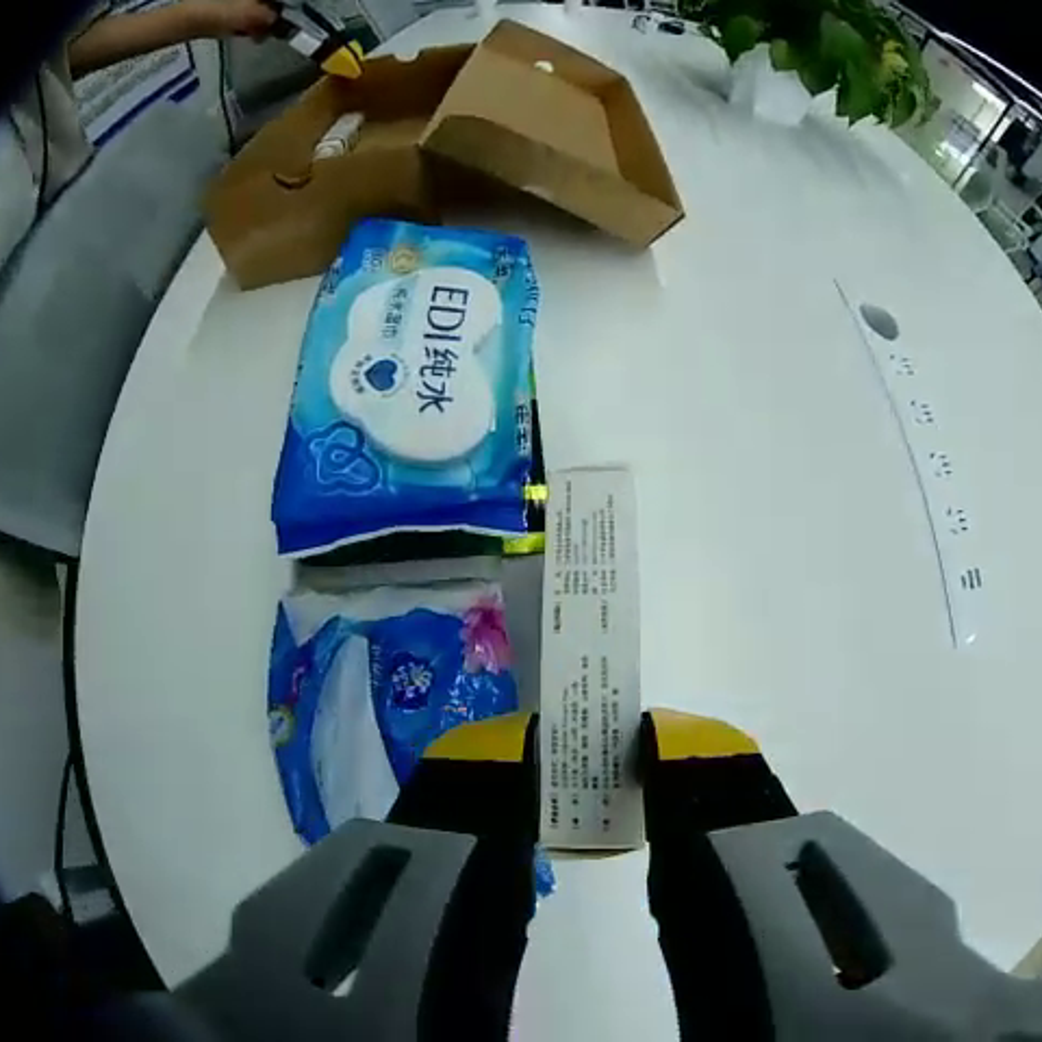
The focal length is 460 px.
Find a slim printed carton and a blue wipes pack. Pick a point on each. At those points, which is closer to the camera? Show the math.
Slim printed carton: pixel (593, 652), depth ≈ 11.9 cm
Blue wipes pack: pixel (415, 391), depth ≈ 17.3 cm
Comparison: 11.9 < 17.3
Closer: slim printed carton
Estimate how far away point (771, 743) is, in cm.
18.5
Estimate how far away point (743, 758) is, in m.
0.078
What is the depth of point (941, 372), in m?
0.289
